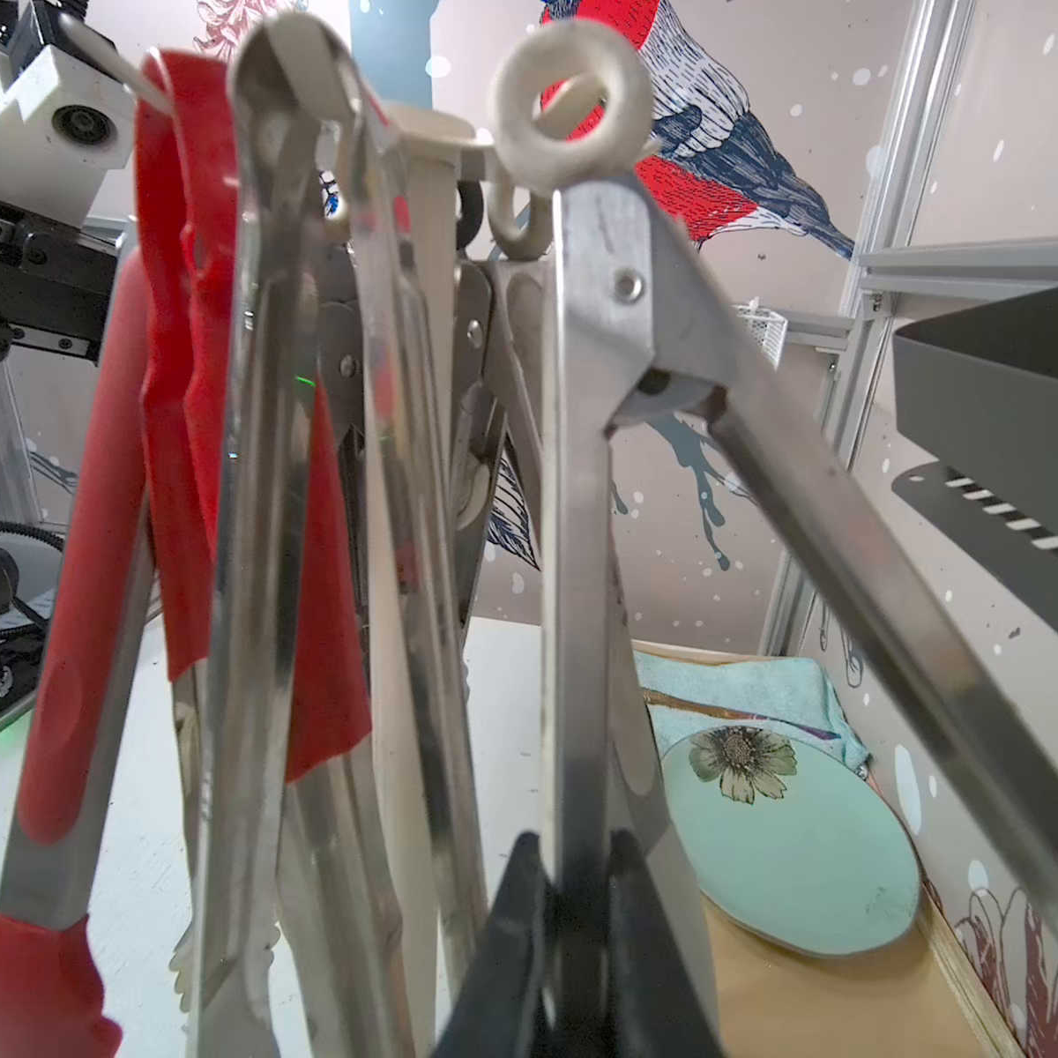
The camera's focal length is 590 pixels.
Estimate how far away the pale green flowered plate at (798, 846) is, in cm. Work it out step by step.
Real size: about 18.9 cm
Edges: (750, 728), (841, 955)
Size in the image = sqrt((841 - 750)^2 + (955 - 728)^2) = 245 px
Distance from the camera = focal length * real size / size in the image = 590 * 18.9 / 245 = 45.5 cm
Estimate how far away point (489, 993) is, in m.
0.064
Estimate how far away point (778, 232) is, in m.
0.610
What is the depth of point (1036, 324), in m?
0.232
